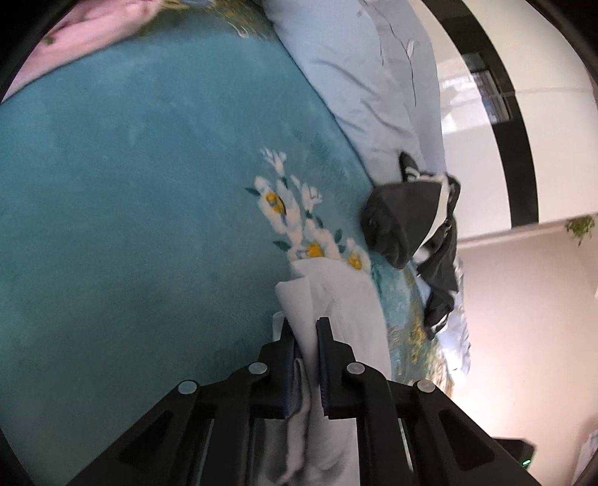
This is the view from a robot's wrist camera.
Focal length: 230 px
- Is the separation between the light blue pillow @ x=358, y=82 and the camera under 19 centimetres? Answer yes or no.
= No.
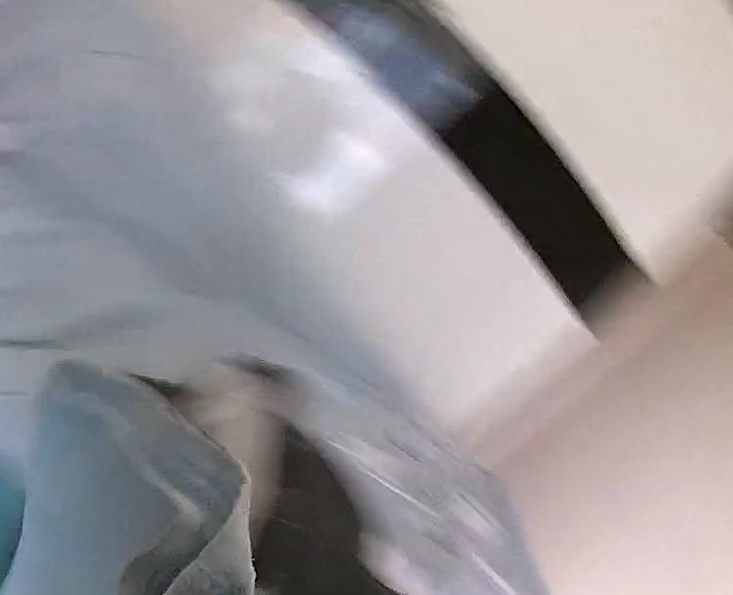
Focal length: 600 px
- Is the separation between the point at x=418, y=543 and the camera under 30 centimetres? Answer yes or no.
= No.
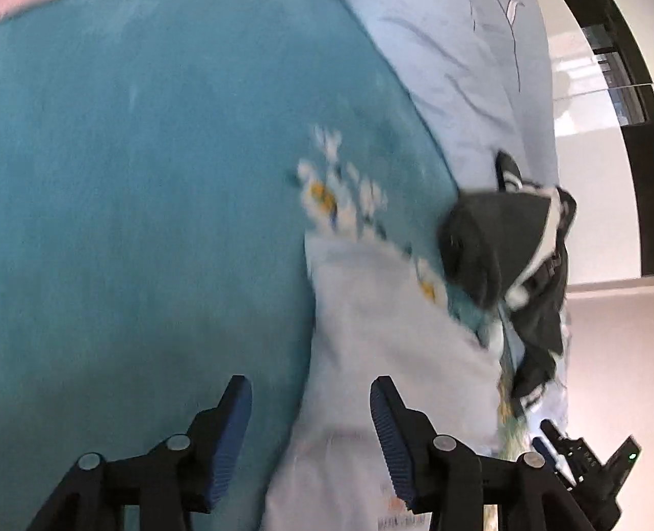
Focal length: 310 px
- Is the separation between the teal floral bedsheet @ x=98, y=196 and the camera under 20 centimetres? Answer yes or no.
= Yes.
